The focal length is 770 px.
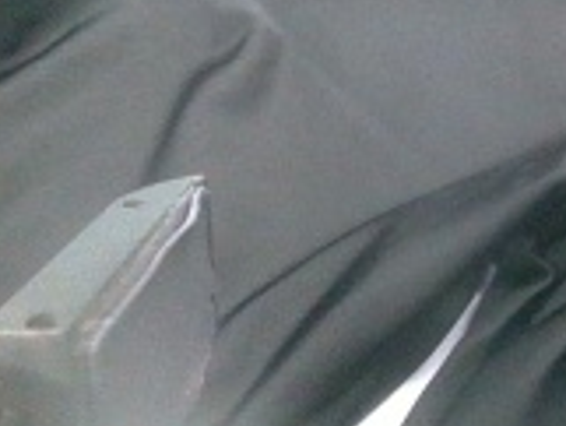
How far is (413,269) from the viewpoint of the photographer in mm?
168

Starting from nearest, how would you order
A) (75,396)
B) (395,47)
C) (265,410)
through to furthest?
1. (75,396)
2. (265,410)
3. (395,47)

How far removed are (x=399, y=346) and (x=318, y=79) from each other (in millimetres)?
82

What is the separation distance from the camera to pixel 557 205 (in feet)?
0.55

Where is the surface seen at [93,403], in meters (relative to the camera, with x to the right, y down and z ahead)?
(-0.015, 0.016, 0.068)

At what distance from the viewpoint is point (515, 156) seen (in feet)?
0.59

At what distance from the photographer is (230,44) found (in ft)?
0.73

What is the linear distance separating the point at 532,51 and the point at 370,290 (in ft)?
0.27

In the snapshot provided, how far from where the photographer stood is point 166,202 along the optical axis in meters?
0.09

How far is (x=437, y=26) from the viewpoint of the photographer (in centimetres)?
21.0

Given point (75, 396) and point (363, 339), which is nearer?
point (75, 396)

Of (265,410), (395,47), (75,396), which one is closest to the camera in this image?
(75,396)

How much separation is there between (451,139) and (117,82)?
0.10m

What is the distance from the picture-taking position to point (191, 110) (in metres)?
0.21

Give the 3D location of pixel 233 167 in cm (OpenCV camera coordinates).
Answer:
(-1.1, -1.2, 19.7)

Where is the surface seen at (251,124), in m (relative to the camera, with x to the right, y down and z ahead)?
(-0.007, -0.023, 0.204)

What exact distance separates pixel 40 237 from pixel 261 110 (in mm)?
62

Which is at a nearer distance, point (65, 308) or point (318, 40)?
point (65, 308)

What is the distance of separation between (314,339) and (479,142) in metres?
0.06

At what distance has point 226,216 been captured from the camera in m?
0.19

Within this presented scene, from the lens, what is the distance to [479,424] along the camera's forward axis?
14.6 centimetres

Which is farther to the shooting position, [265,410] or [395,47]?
[395,47]

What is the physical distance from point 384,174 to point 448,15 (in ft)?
0.19
